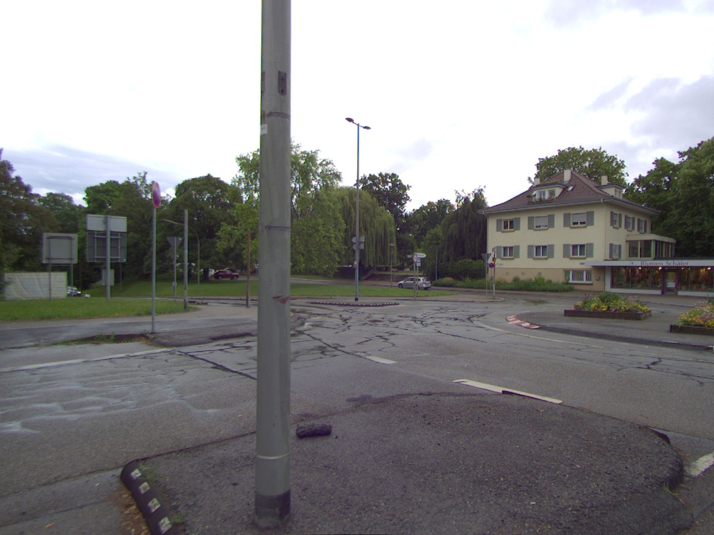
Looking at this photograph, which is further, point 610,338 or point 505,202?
point 505,202

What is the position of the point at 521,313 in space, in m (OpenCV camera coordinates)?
(6.07, 1.64, 16.21)

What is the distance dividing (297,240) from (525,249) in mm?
26026

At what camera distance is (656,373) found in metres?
6.90

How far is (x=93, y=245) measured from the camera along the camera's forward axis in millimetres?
24949

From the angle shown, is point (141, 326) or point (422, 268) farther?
point (422, 268)

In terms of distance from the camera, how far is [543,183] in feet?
165

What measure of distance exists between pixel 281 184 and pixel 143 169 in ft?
252

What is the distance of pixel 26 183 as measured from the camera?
5935 cm

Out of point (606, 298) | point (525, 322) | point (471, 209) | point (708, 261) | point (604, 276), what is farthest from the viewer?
point (471, 209)

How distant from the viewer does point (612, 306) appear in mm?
16245

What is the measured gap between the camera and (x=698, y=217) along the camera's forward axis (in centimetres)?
4942

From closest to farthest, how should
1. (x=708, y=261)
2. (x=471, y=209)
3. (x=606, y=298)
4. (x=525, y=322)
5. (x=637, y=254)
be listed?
(x=525, y=322)
(x=606, y=298)
(x=708, y=261)
(x=637, y=254)
(x=471, y=209)

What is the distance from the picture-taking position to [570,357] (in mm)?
8055

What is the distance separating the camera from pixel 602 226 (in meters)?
44.5

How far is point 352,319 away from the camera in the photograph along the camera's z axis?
47.7ft

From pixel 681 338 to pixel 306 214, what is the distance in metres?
38.5

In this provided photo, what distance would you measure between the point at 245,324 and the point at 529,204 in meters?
44.9

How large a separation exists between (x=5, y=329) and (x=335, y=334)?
759 cm

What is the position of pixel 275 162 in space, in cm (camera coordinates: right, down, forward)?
(-43, -53, 230)

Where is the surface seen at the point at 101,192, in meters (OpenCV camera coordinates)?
(-43.70, -12.34, 74.95)

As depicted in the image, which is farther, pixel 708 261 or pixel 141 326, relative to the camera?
pixel 708 261

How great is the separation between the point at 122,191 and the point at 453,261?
51.8 meters
